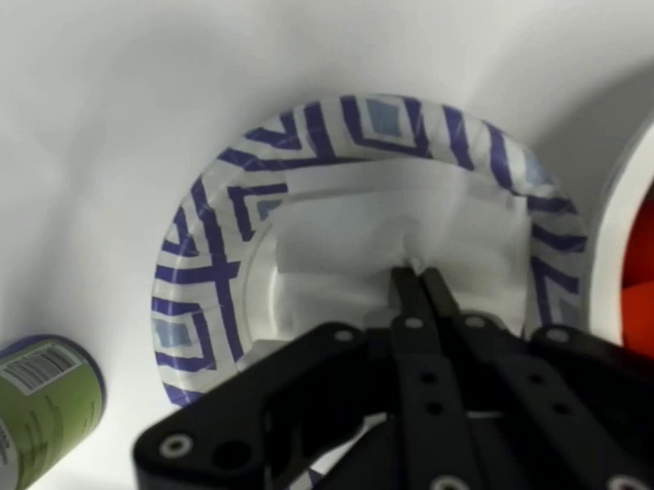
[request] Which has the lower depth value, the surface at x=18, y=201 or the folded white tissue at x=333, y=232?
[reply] folded white tissue at x=333, y=232
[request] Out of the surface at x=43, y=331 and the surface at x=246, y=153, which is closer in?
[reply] surface at x=246, y=153
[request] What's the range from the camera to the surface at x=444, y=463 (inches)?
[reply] 2.9
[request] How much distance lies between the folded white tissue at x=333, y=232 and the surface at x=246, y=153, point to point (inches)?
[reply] 1.6
